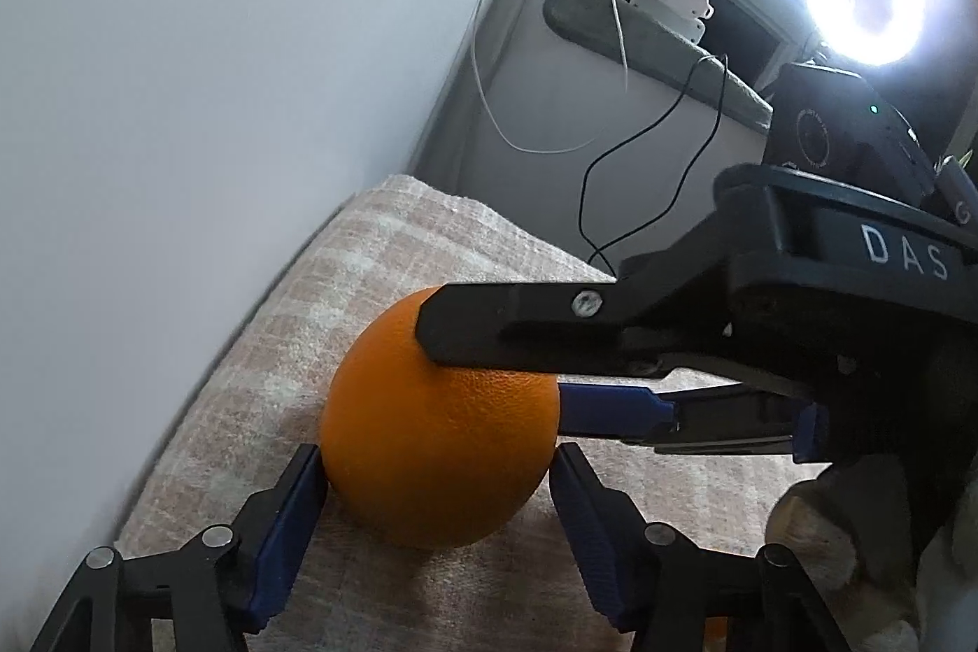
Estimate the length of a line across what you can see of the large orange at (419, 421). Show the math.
Real size ≈ 5.9 cm
Edge pixels: (340, 364), (527, 499)
Size in pixels = √((527 - 340)² + (499 - 364)²) = 231 px
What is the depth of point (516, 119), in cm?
46.1
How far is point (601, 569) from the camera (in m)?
0.074
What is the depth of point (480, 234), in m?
0.239
